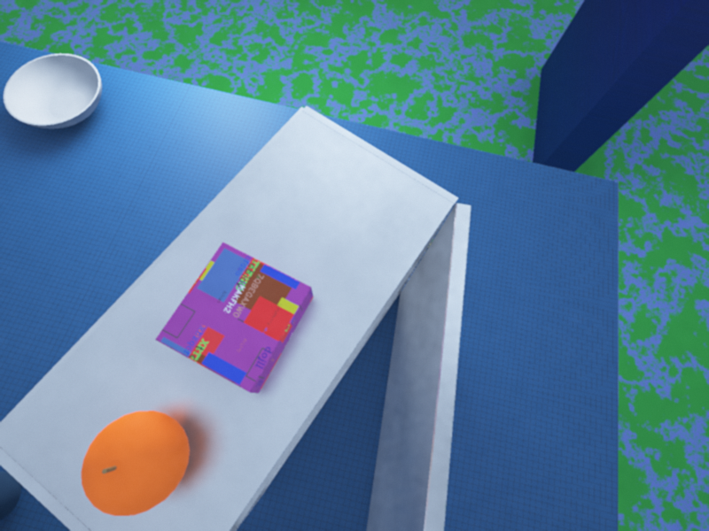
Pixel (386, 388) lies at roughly twenty-four inches from the camera.
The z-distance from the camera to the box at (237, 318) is eleven inches.
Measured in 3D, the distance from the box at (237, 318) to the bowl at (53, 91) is thirty-two inches.
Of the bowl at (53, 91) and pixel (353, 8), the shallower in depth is the bowl at (53, 91).
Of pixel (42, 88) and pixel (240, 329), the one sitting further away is pixel (42, 88).
